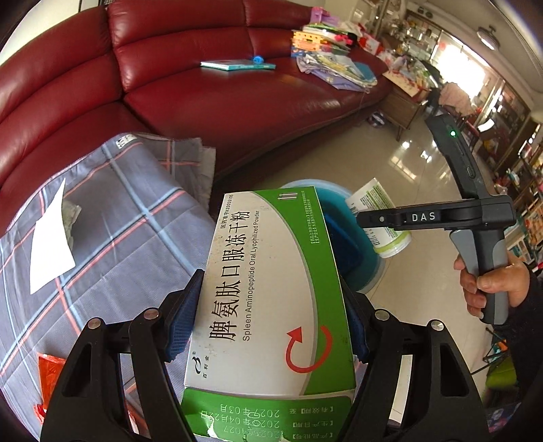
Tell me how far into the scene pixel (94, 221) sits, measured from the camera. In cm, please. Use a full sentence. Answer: Pixel (94, 221) lies at roughly 22.1 centimetres from the camera.
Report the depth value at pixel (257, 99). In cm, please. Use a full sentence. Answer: Pixel (257, 99) is at a depth of 57.6 centimetres.
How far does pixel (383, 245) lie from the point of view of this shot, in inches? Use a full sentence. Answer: The distance from the camera to pixel (383, 245) is 8.2 inches.
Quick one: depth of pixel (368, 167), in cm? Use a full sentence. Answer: The camera sees pixel (368, 167) at a depth of 115.6 centimetres.
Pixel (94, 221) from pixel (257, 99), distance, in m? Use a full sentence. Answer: A straight line from pixel (94, 221) to pixel (257, 99) would be 0.563 metres long.
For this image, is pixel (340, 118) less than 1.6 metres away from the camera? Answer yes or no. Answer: yes
